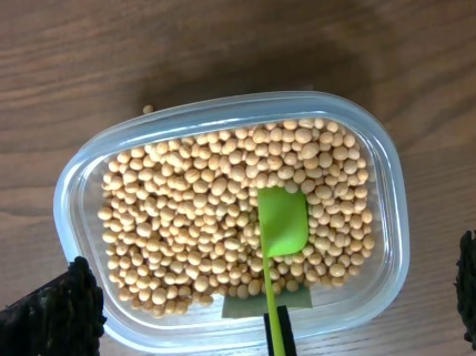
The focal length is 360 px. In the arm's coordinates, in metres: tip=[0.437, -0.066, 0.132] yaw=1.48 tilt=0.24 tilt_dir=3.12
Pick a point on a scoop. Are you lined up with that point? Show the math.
Scoop: pixel (282, 205)
Where the gripper would land: (269, 195)
Gap right in the picture ≈ 0.007 m
Gap up in the picture ≈ -0.005 m
Picture right, in the arm's axes = (cos(yaw), sin(yaw)) = (cos(1.48), sin(1.48)) = (0.091, 0.996)
Picture up, in the arm's axes = (-sin(yaw), cos(yaw)) = (-0.996, 0.091)
Move = gap right × picture right + gap up × picture up = 0.007 × (0.091, 0.996) + (-0.005) × (-0.996, 0.091) = (0.006, 0.007) m
Target = tip + move = (0.437, -0.066) + (0.006, 0.007) = (0.443, -0.059) m
Distance to move = √(0.006² + 0.007²) = 0.009 m
Lined up (within 0.02 m)? 0.009 < 0.02, so yes
